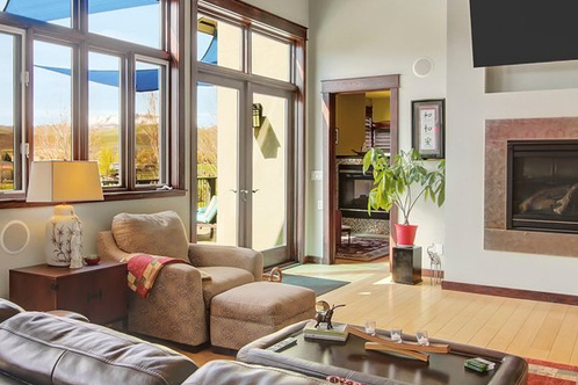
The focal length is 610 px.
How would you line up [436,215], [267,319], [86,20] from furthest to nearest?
[436,215], [86,20], [267,319]

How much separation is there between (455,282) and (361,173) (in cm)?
366

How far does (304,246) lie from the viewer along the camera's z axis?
7809mm

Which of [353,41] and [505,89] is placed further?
[353,41]

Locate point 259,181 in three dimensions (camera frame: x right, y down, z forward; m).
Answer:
(-0.37, -0.13, 7.17)

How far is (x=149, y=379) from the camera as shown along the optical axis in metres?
1.17

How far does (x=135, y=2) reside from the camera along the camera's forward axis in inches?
203

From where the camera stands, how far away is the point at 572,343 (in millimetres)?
4569

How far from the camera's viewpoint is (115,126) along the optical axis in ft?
16.4

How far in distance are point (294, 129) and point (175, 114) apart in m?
2.48

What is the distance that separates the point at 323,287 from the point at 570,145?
2.64 metres

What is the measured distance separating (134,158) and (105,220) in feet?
2.18

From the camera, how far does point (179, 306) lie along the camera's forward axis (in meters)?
4.05

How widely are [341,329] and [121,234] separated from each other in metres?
2.06

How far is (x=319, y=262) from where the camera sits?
7.71 metres

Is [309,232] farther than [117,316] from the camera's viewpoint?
Yes

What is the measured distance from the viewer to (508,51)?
18.9 ft

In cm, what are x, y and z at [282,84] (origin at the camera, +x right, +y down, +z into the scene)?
(-10, -134, 745)

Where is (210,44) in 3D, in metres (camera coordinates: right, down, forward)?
(-0.82, -1.53, 6.19)

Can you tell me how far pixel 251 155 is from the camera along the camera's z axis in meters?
6.97

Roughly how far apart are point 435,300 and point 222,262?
2.10 metres

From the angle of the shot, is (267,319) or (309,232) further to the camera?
(309,232)

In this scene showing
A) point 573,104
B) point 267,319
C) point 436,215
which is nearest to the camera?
point 267,319
